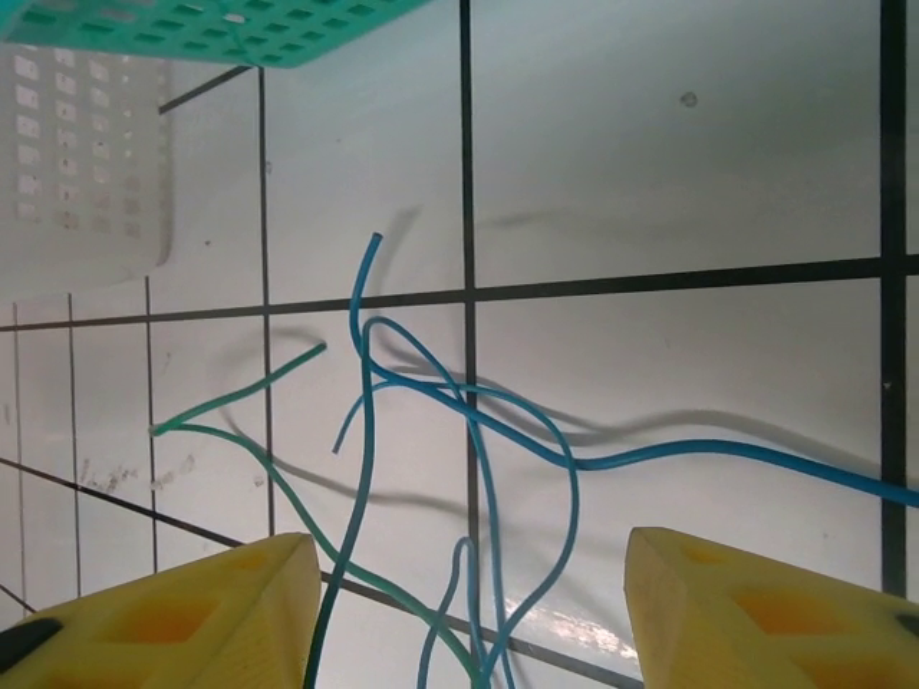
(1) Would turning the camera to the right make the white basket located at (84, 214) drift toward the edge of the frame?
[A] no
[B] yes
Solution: B
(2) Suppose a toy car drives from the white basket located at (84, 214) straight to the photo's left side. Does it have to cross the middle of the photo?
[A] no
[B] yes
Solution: A
